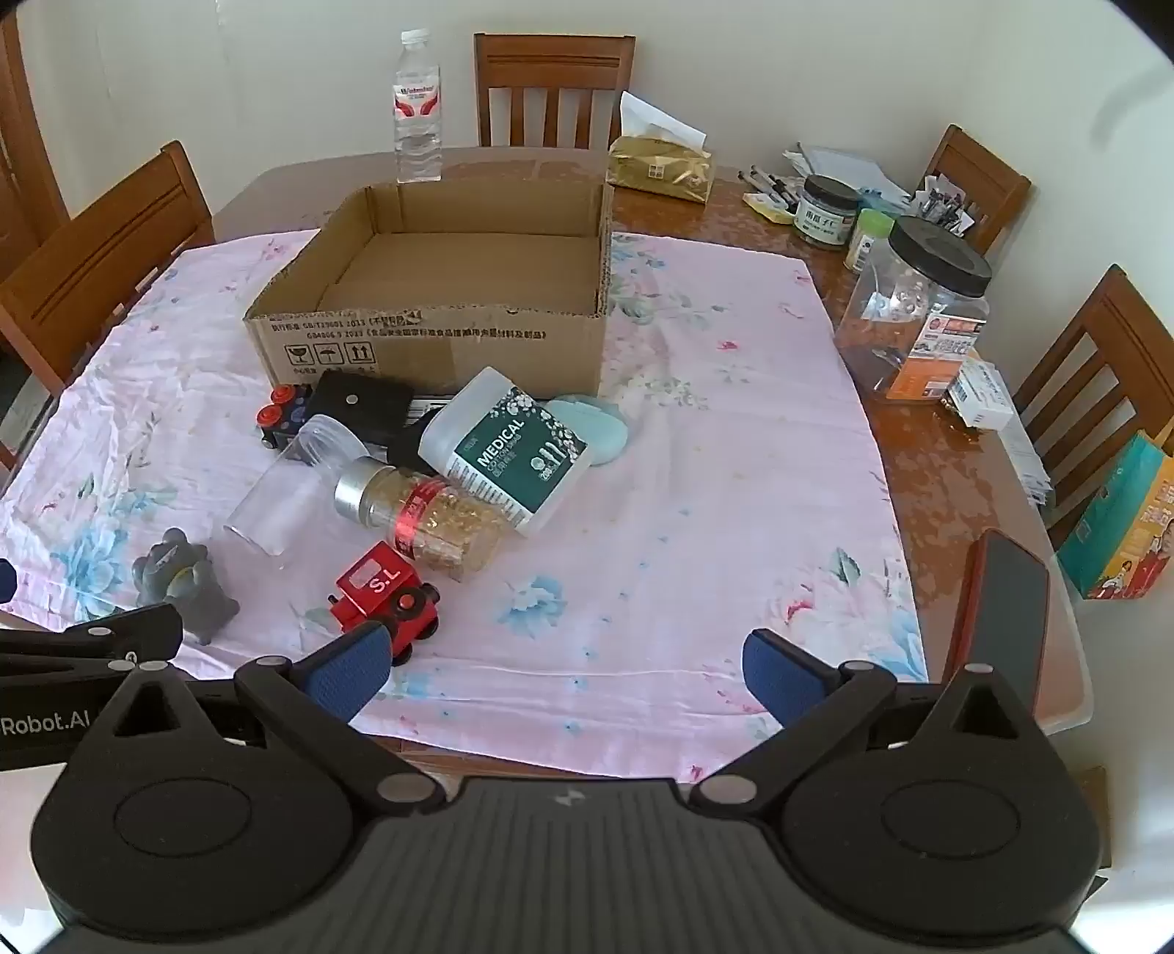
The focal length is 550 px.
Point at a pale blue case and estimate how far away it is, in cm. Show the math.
Pixel: (599, 430)
Endpoints: (570, 394), (619, 455)
Span in the image = √((619 − 570)² + (455 − 394)²) = 78 px
Real span ≈ 5.2 cm
Distance = focal length × real span ÷ span in the image = 550 × 5.2 ÷ 78 = 36.7 cm
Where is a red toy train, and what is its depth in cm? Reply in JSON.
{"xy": [386, 591], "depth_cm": 26.4}
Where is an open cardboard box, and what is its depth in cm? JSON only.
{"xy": [434, 342], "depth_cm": 33.4}
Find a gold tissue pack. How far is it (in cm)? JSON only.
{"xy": [661, 166], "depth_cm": 57.3}
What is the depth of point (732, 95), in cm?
107.5
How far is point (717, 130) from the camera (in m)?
1.165
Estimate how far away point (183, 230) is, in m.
0.579
